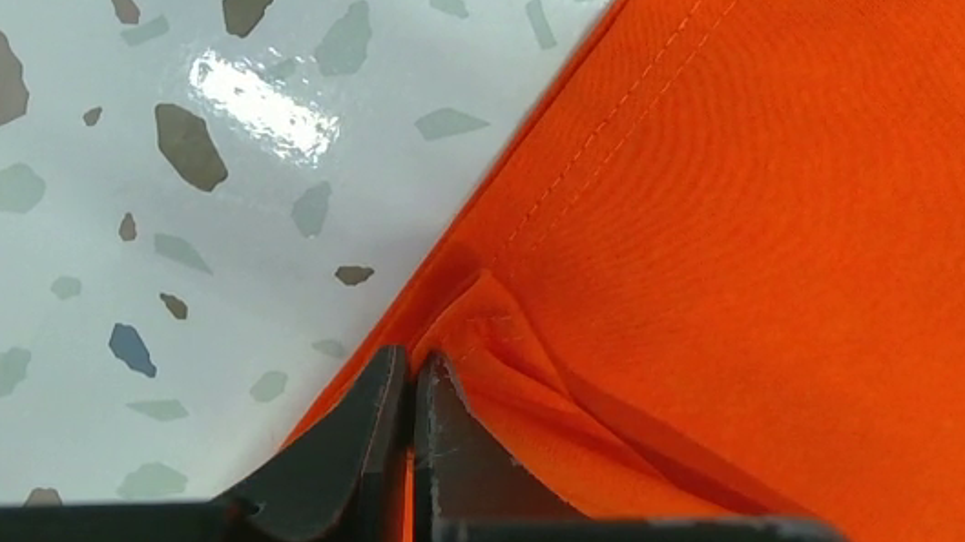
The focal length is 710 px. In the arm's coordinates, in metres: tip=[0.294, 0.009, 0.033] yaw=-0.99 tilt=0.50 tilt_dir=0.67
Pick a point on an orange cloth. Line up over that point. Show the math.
Orange cloth: pixel (726, 289)
Where the gripper would land: (422, 317)
Offset right in the image ≈ 0.071 m
Offset up in the image ≈ 0.008 m
Image right, in the arm's axes = (cos(yaw), sin(yaw)) = (cos(-0.99), sin(-0.99)) = (0.549, -0.836)
Image up, in the arm's axes = (-sin(yaw), cos(yaw)) = (0.836, 0.549)
Move = offset right · image right + offset up · image up = 0.071 · (0.549, -0.836) + 0.008 · (0.836, 0.549) = (0.046, -0.055) m
Goal = tip + move = (0.294, 0.009) + (0.046, -0.055) = (0.340, -0.046) m
Distance to move = √(0.046² + (-0.055)²) = 0.072 m
Lined up already (within 0.02 m)? 0.072 ≥ 0.02, so no
